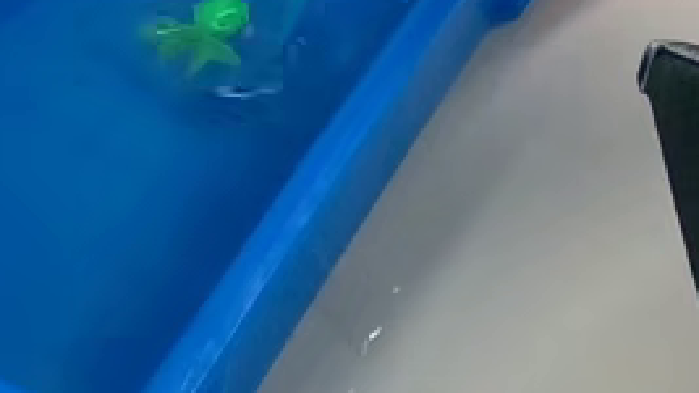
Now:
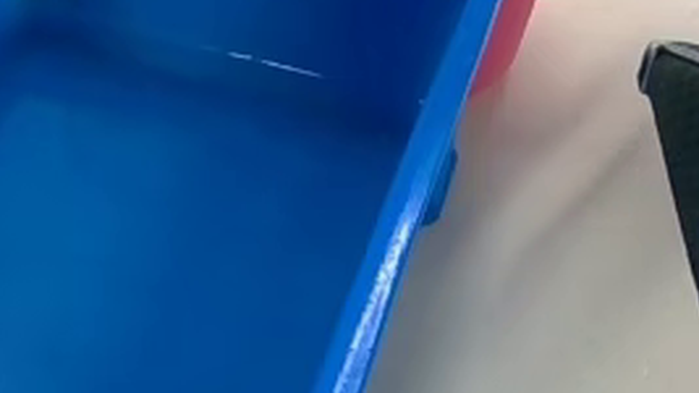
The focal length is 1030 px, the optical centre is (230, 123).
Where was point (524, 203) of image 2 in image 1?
[610, 14]
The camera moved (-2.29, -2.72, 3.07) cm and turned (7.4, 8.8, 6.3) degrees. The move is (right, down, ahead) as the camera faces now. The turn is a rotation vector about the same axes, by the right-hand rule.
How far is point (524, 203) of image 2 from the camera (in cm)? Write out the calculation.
Match in image 1: (610, 14)
Lens distortion: small
With the camera's turn undone = (610, 14) rotated by (-7.4, -8.8, -6.3) degrees = (430, 119)
Disparity in x = 430 − 524 = -94 px
Pixels from centre = 430 − 230 = 200 px
Depth = (focal length × move right − pixels from centre × move ahead) / disparity = (1030 × (-2.29) − 200 × 3.07) / (-94) = (-2358.7 − 614) / (-94) = -2972.7 / (-94) = 31.6 cm
